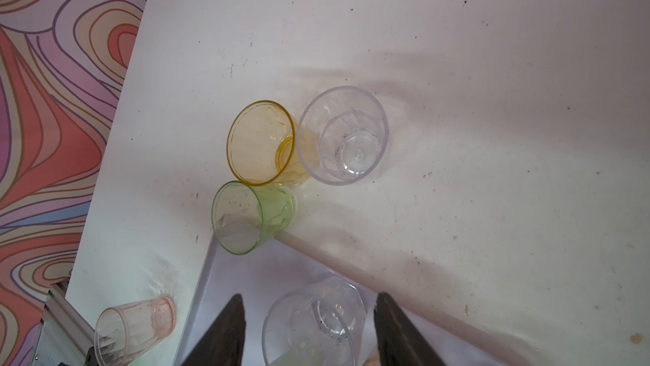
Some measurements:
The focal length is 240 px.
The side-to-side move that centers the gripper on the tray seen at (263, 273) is 0.063 metres left.
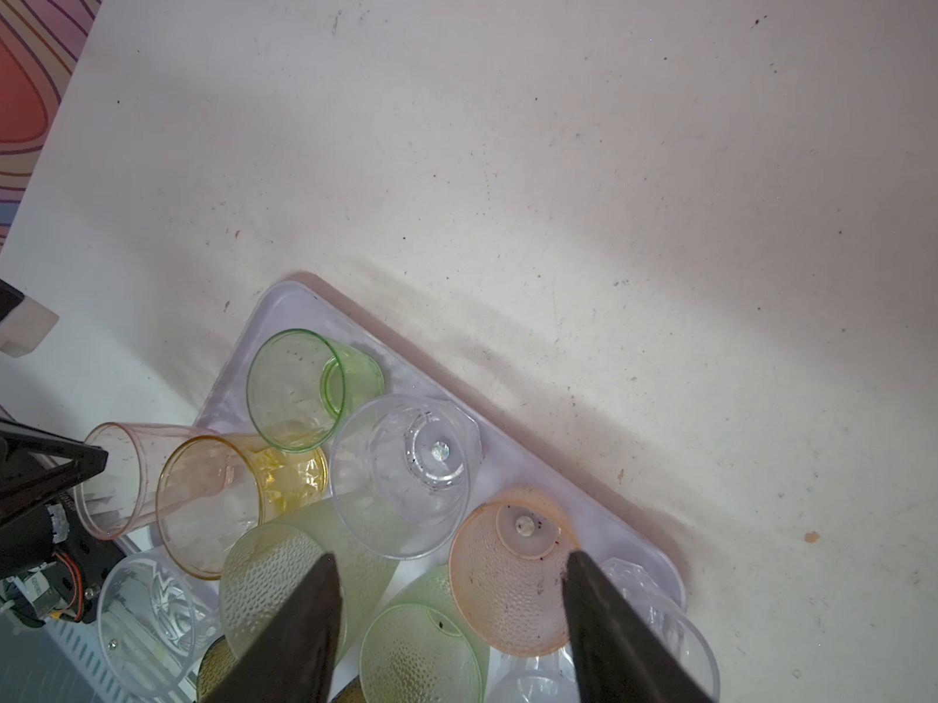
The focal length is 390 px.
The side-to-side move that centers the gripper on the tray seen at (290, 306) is 0.143 metres left.
